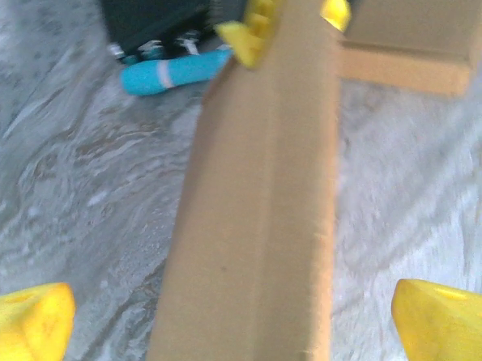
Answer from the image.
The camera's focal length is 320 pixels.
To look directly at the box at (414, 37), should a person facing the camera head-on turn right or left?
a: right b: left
b: left
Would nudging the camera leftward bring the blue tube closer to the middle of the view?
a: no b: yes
b: yes
